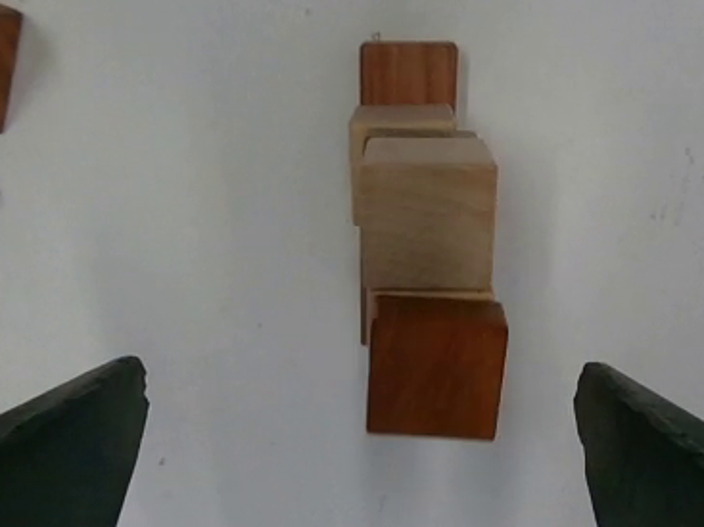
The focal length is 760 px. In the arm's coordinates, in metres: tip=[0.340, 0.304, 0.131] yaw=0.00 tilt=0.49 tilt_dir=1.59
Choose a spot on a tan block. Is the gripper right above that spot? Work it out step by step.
Tan block: pixel (428, 213)
Going straight down, the gripper lands at: (363, 341)
Gap right in the picture ≈ 0.014 m
Gap up in the picture ≈ 0.025 m
Picture right, in the arm's axes = (cos(yaw), sin(yaw)) = (cos(0.00), sin(0.00)) = (1.000, 0.000)
Picture up, in the arm's axes = (-sin(yaw), cos(yaw)) = (0.000, 1.000)
Move = gap right × picture right + gap up × picture up = 0.014 × (1.000, 0.000) + 0.025 × (0.000, 1.000) = (0.014, 0.025) m
Goal = tip + move = (0.340, 0.304) + (0.014, 0.025) = (0.354, 0.329) m
Length of the move = √(0.014² + 0.025²) = 0.029 m
Lined up (within 0.02 m)? 0.029 ≥ 0.02, so no
